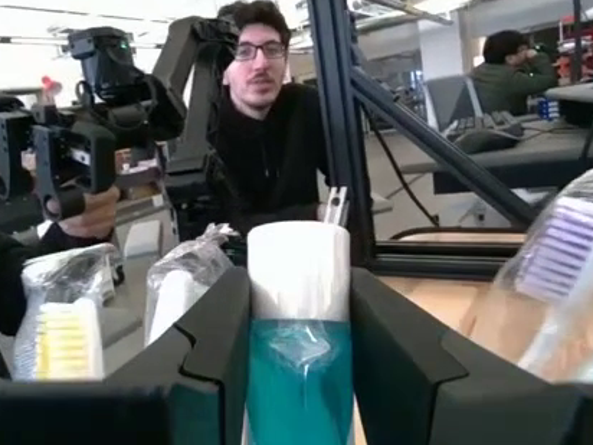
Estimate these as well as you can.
width of the white cap @ [298, 249]:
21 mm
